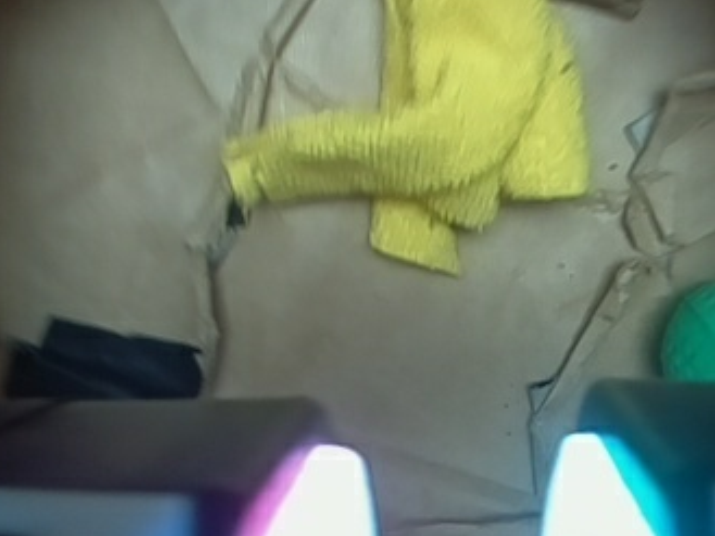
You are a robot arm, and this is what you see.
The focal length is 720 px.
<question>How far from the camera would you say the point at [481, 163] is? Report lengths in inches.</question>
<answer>6.1in</answer>
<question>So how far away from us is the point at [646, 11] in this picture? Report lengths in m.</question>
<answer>0.180m</answer>
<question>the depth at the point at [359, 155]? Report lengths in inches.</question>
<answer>6.1in</answer>
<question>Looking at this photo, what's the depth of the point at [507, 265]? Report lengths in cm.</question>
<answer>19.9cm</answer>
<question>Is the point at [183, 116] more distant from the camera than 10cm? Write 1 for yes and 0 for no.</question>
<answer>1</answer>
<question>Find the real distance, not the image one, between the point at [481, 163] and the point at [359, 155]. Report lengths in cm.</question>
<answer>2.7cm</answer>
